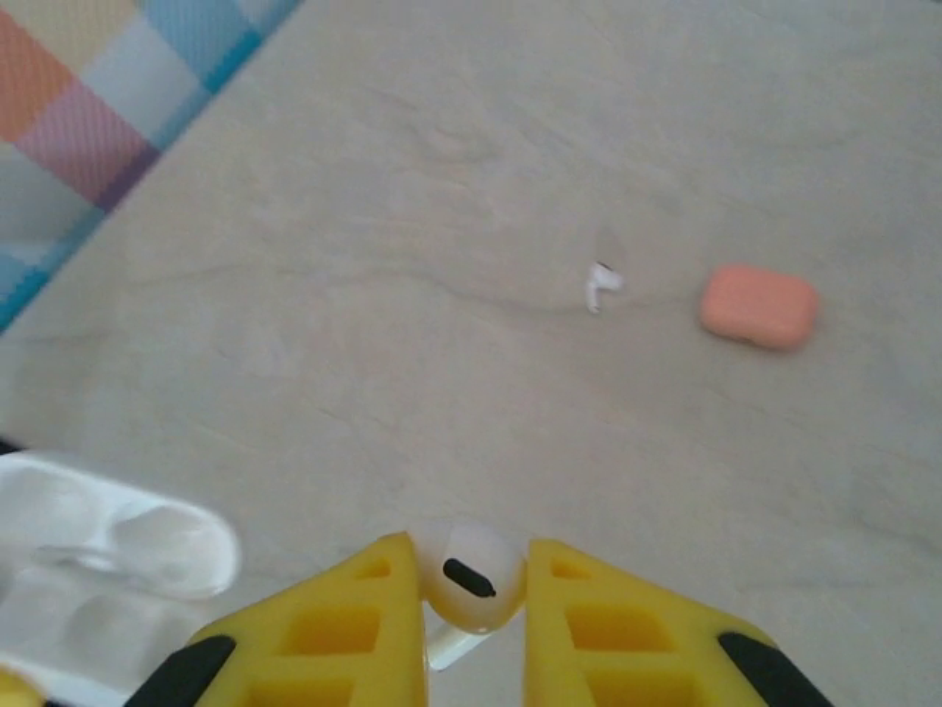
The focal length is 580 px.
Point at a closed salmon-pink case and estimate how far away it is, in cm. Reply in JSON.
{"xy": [758, 305], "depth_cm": 33.1}
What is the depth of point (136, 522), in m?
0.124
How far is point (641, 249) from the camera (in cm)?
38.8
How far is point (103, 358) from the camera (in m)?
0.493
